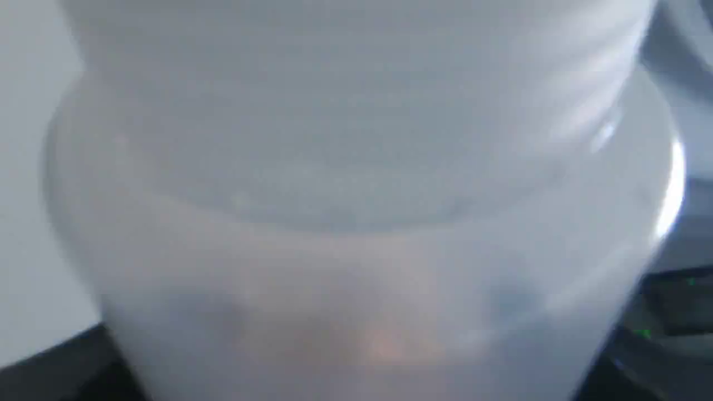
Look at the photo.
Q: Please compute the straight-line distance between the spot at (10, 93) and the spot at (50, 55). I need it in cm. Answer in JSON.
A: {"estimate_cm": 3.0}
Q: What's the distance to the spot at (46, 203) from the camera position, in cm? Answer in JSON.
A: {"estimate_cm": 23.3}
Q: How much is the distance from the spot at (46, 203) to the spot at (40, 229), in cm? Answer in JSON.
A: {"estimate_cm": 1.2}
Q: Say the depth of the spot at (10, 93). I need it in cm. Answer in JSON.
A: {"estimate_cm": 22.8}
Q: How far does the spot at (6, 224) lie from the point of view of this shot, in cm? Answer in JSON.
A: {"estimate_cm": 21.7}
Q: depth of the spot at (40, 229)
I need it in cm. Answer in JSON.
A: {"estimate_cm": 22.8}
